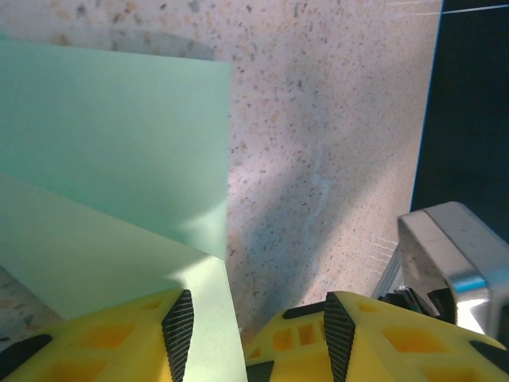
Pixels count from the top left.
What forward advance puts the fingertips level with the green paper at 121,133 (millimetres)? Leave out the unit.
Answer:
12
does the tool need to go right to center on the green paper at 121,133
True or false?
Answer:
False.
